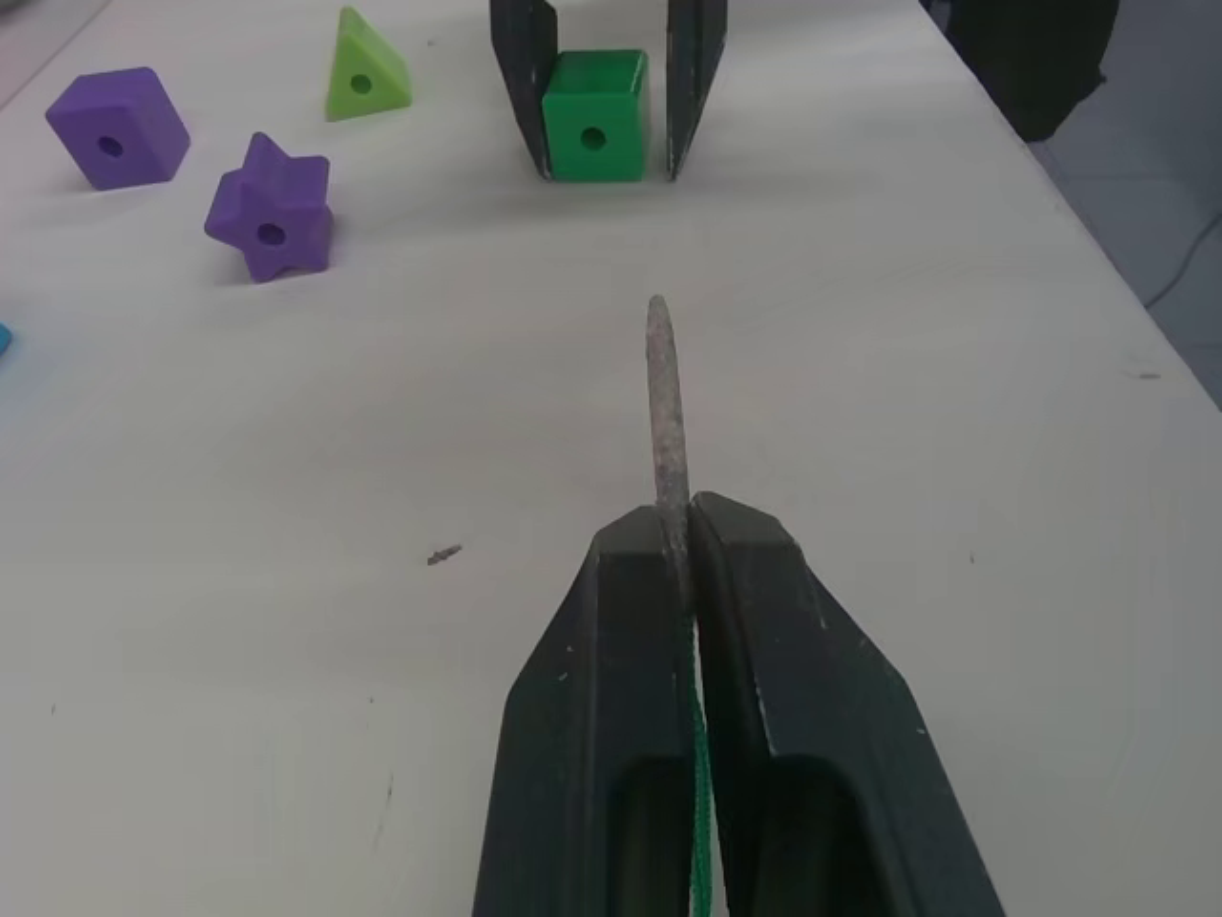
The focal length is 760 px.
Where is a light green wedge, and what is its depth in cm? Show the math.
Location: (365, 67)
Endpoints: (333, 63), (405, 63)
Apparent size = 405 - 333 = 72 px
Physical size ≈ 2.8 cm
Depth = focal length * physical size / apparent size = 760 * 2.8 / 72 = 29.6 cm
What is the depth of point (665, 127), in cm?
25.5
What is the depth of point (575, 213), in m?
0.228
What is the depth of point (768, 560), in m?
0.077
